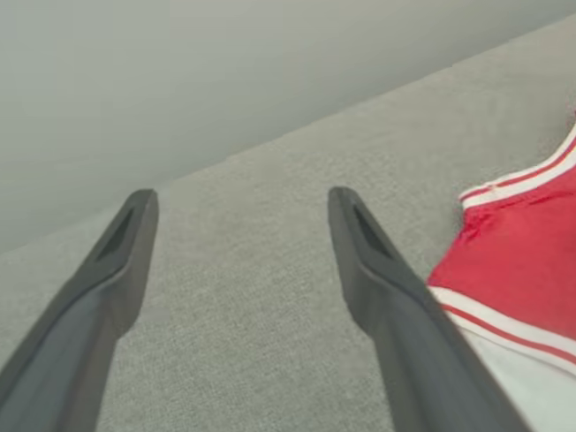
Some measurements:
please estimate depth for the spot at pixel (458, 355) The camera is 68 mm from the spot at pixel (458, 355).
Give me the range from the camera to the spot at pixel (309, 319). Close to 264 mm.
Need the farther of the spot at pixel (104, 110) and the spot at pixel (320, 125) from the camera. The spot at pixel (104, 110), it's more distant.
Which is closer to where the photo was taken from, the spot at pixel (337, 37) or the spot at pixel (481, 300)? Going with the spot at pixel (481, 300).
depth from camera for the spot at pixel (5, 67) 438 mm.
